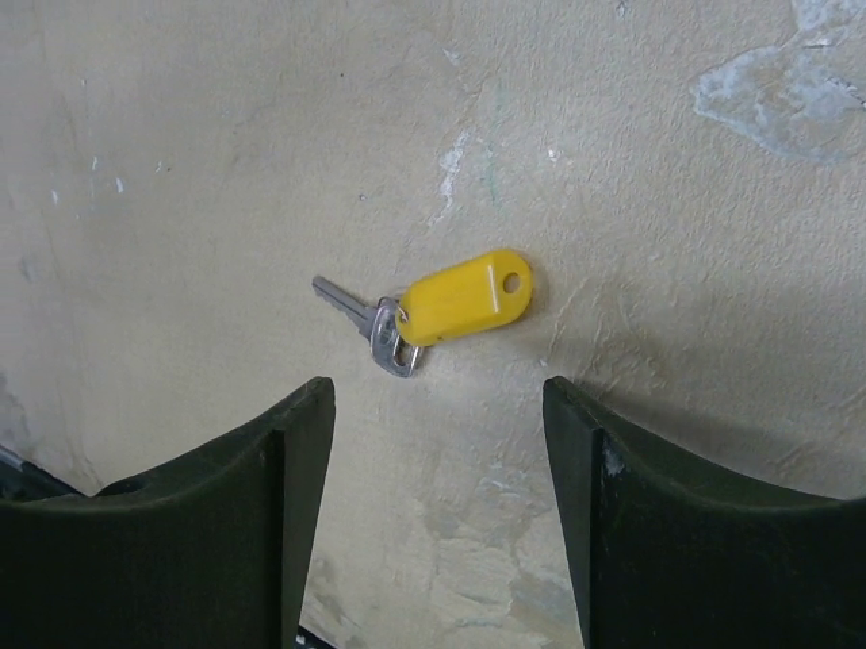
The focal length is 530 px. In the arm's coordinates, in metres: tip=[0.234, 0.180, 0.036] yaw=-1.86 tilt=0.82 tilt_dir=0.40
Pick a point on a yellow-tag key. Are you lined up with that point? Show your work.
Yellow-tag key: pixel (482, 294)
Going straight down, the gripper lands at: (483, 361)
Offset right in the picture ≈ 0.005 m
Offset up in the picture ≈ 0.025 m
Picture right, in the arm's axes = (cos(yaw), sin(yaw)) = (cos(-1.86), sin(-1.86)) = (-0.285, -0.958)
Picture up, in the arm's axes = (-sin(yaw), cos(yaw)) = (0.958, -0.285)
Move = offset right × picture right + offset up × picture up = 0.005 × (-0.285, -0.958) + 0.025 × (0.958, -0.285) = (0.023, -0.012) m
New position = tip + move = (0.234, 0.180) + (0.023, -0.012) = (0.257, 0.168) m
Length of the move = √(0.023² + (-0.012)²) = 0.026 m
Lined up (within 0.02 m)? 0.026 ≥ 0.02, so no
